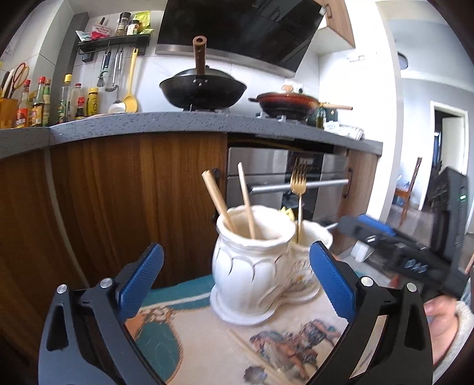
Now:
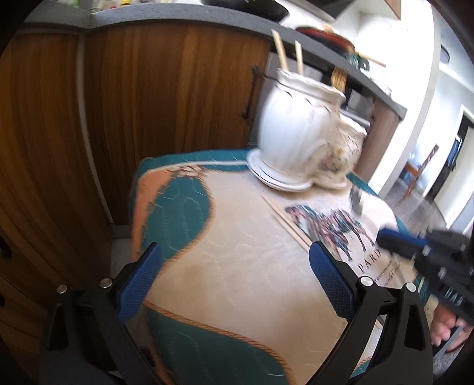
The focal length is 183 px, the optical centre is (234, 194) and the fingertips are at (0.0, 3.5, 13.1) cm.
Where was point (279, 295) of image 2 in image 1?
out of view
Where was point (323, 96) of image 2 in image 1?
[263, 252]
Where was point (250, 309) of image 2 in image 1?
out of view
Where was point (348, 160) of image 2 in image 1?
[311, 280]
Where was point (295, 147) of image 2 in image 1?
[245, 300]
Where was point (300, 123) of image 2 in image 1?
[244, 282]
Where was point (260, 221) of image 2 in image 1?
[224, 358]
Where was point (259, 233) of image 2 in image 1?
[224, 369]
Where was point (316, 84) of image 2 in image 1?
[252, 245]
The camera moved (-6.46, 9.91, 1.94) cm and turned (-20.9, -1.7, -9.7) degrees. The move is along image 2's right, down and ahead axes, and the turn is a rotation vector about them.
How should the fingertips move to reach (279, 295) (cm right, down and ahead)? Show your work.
In image 1: out of view, so can't triangulate
Estimated depth ≈ 13.8 cm
Right of the camera ≈ 3.9 cm
Down from the camera ≈ 8.8 cm
From the fingertips = (right, down, depth) − fingertips = (3.9, 8.8, 13.8) − (0.0, 3.5, 13.1) = (3.9, 5.3, 0.7) cm
If I closed now, would that point be between the fingertips? no
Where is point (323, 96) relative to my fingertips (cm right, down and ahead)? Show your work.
In image 1: (263, 252)
Lens distortion: too large to triangulate
Estimated depth ≈ 15.4 cm
Right of the camera ≈ 9.3 cm
Down from the camera ≈ -10.1 cm
From the fingertips = (right, down, depth) − fingertips = (9.3, -10.1, 15.4) − (0.0, 3.5, 13.1) = (9.3, -13.6, 2.3) cm
If I closed now, would that point be between the fingertips? no
